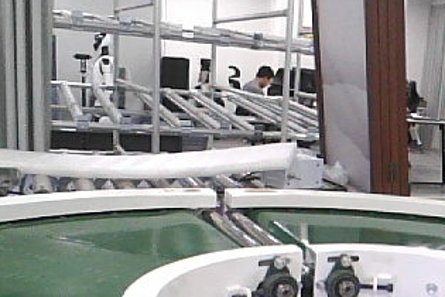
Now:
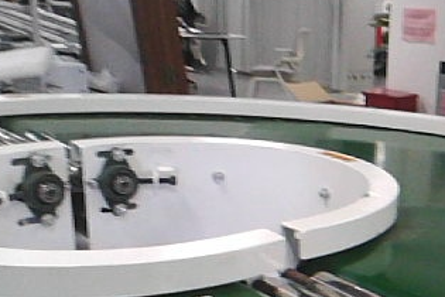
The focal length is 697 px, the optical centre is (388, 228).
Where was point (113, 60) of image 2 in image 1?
[346, 154]
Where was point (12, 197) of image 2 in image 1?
[254, 293]
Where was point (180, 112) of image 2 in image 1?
[400, 211]
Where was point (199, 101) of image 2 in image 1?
[419, 203]
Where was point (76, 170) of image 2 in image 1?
[308, 270]
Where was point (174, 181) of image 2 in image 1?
[391, 289]
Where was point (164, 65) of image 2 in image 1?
[390, 163]
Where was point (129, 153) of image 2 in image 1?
[355, 260]
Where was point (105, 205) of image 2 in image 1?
out of view
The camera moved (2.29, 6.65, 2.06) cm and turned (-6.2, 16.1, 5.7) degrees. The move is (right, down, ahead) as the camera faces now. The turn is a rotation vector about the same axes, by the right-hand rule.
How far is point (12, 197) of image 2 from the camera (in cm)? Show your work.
Same point in image 1: (254, 293)
Lens distortion: small
Corrected for the turn = (254, 293) rotated by (6.2, -16.1, -5.7) degrees = (39, 244)
Disparity in y = 244 - 197 = 47 px
Pixels from centre = 244 - 228 = 16 px
Depth = (focal length · move down - pixels from centre · move ahead) / disparity = (697 · 6.65 - 16 · 2.06) / 47 = (4635.05 - 32.96) / 47 = 4602.09 / 47 = 97.9 cm
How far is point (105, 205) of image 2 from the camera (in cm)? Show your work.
Same point in image 1: out of view, so can't triangulate
Depth ≈ 109.6 cm
